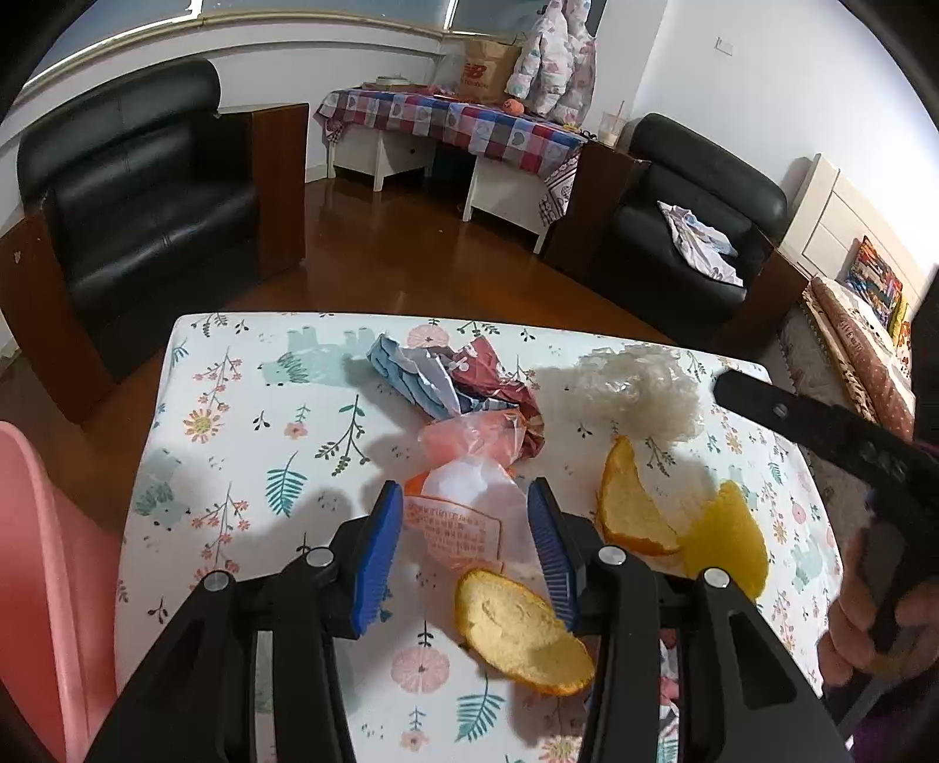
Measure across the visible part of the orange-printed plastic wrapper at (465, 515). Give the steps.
Real size: about 3.9 cm
Opposite edges: (455, 460), (476, 566)
Size in pixels = sqrt((476 - 455)^2 + (566 - 460)^2) = 108 px
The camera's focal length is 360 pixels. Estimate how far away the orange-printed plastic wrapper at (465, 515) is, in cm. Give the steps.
Distance from the camera = focal length * real size / size in pixels = 360 * 3.9 / 108 = 13.0 cm
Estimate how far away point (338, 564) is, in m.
0.076
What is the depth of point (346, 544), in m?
0.084
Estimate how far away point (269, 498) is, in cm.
14.1
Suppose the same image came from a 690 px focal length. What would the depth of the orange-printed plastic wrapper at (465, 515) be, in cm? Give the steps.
Distance from the camera = focal length * real size / size in pixels = 690 * 3.9 / 108 = 24.9 cm
